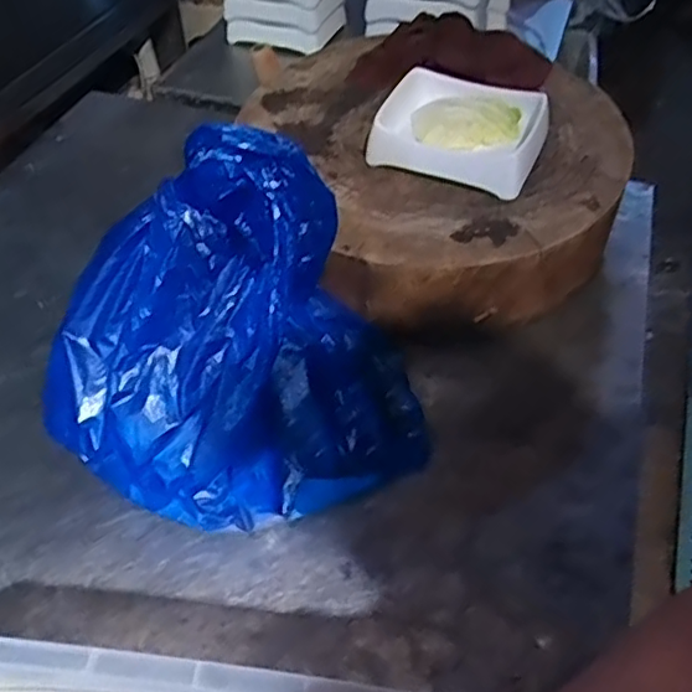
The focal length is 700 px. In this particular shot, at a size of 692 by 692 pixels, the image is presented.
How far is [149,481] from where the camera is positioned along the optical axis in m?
0.52

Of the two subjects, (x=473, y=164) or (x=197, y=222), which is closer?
(x=197, y=222)

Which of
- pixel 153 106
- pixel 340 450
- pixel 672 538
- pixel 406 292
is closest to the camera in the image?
pixel 340 450

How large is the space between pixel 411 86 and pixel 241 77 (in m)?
0.42

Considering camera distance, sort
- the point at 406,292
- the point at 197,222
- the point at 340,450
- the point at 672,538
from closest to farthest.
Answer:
the point at 197,222 < the point at 340,450 < the point at 406,292 < the point at 672,538

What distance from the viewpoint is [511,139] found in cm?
67.2

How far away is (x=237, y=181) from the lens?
0.45 m

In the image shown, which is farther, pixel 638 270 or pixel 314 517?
pixel 638 270

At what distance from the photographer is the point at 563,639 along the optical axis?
0.50m

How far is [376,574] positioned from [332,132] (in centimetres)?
44.1

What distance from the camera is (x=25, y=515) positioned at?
0.57 metres

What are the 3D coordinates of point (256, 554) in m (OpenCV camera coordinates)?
(-0.071, 0.165, 0.552)

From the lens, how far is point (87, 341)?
1.742ft

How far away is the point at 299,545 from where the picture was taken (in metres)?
0.55

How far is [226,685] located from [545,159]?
1.747 ft

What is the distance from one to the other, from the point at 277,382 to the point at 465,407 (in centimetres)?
18.1

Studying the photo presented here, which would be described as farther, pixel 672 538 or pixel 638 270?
pixel 672 538

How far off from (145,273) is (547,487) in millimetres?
358

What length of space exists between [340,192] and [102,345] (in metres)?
0.27

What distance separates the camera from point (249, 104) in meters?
0.76

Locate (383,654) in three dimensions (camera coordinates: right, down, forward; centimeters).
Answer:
(2.7, 22.3, 50.5)

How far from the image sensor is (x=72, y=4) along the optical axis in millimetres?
1648

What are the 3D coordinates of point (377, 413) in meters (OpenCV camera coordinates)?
(0.026, 0.056, 0.575)
